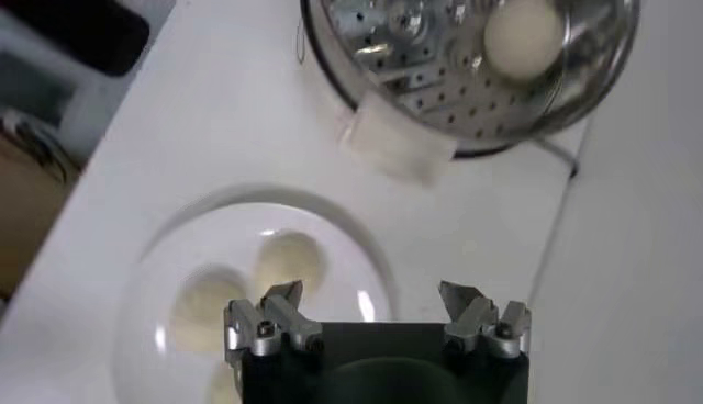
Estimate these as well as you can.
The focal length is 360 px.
(1) Give the depth of point 24,265 relative to the camera. Measure in cm. Format: JSON
Solution: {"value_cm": 95.9}
(2) Do you think point 312,356 or point 669,153 is closer to the camera? Format: JSON
Solution: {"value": "point 312,356"}
(3) Camera distance of point 151,158? Measure in cm. Format: JSON
Solution: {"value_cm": 41.8}
(4) Estimate the true distance between point 180,21 and point 24,265. Measure in cm. Format: JSON
Solution: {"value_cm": 94.0}
